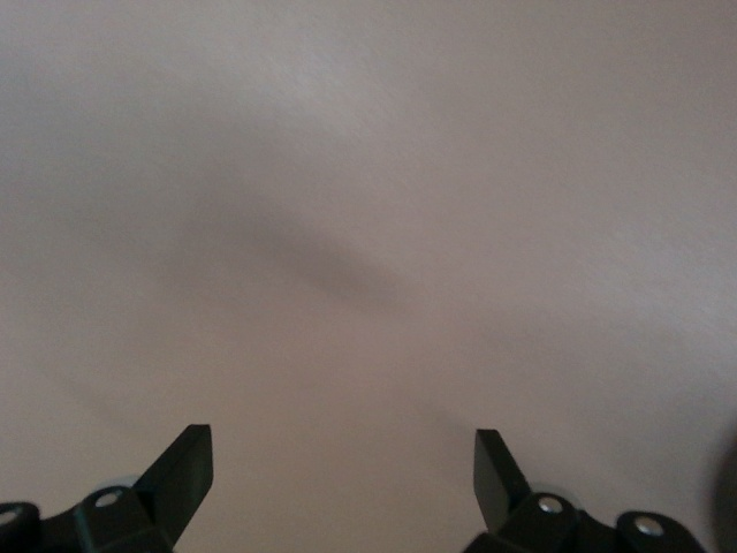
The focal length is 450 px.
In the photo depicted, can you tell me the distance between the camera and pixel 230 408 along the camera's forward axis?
34.9cm

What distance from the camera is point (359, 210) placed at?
0.30m

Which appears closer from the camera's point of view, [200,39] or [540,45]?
[540,45]

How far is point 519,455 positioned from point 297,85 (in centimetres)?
29.4

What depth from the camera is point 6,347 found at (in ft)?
1.27

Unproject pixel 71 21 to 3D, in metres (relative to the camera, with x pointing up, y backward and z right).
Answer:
(0.193, -0.328, -0.222)

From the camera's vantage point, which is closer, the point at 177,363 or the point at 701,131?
the point at 701,131

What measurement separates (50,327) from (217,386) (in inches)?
6.29

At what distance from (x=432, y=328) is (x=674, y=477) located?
0.597 ft

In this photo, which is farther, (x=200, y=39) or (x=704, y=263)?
(x=200, y=39)

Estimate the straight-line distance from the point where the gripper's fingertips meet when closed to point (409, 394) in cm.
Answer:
15.7

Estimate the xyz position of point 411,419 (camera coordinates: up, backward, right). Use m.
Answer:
(-0.099, -0.318, 0.028)

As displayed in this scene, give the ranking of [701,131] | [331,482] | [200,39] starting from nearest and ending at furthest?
[701,131] → [200,39] → [331,482]

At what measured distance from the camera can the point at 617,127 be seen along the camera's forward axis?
263mm

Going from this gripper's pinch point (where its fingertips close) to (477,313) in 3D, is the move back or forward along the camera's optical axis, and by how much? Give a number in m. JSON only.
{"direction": "forward", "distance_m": 0.133}

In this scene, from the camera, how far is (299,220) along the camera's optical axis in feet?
1.03

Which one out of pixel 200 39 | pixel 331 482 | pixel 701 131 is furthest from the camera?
pixel 331 482

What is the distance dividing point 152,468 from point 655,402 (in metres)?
0.29

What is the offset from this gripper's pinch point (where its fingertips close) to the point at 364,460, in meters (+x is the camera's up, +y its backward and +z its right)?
(-0.071, -0.167, 0.005)

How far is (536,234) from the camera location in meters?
0.28

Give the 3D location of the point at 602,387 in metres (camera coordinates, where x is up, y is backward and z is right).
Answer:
(-0.069, -0.287, 0.150)

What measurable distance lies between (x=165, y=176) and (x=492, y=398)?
11.23 inches

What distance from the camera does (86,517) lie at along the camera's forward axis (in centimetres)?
9.8

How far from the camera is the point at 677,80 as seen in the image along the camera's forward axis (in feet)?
0.83

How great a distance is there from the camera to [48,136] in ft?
1.14

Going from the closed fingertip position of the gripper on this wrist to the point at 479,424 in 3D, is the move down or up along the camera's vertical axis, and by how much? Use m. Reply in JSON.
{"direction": "down", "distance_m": 0.037}

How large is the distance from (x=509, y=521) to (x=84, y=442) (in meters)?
0.41
